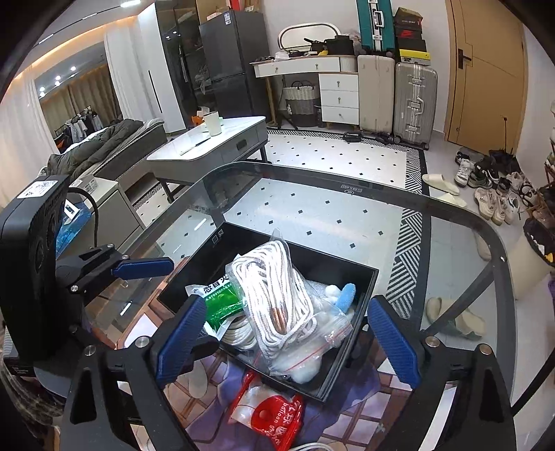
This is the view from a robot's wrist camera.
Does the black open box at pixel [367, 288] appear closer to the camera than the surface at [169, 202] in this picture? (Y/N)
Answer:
Y
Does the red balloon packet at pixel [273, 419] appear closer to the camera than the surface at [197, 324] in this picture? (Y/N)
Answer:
N
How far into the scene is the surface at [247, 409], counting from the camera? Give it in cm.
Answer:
14 centimetres
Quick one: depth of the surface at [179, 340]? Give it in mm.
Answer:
74 millimetres
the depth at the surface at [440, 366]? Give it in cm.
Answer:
5 centimetres
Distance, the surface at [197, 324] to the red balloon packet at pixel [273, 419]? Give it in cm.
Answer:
13 centimetres
